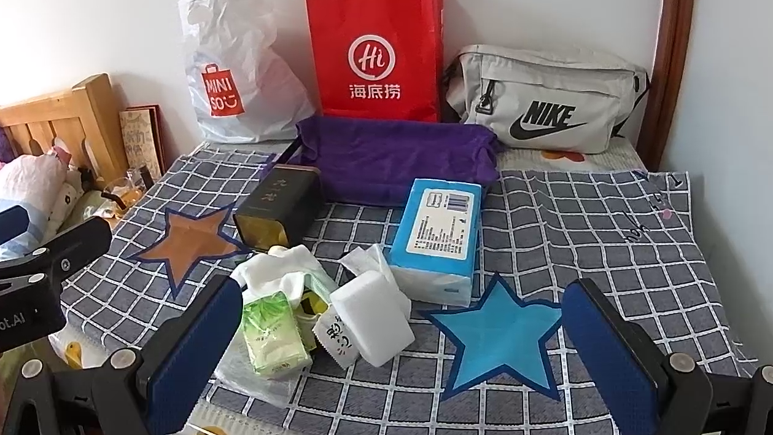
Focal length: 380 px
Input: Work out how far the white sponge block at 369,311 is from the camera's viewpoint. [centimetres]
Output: 32
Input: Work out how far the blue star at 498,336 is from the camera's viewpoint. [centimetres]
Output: 35
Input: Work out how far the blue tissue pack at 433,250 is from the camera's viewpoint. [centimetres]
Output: 39
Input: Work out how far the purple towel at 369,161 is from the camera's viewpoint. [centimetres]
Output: 64
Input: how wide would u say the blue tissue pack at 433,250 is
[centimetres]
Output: 9
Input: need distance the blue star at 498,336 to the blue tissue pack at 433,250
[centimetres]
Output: 11
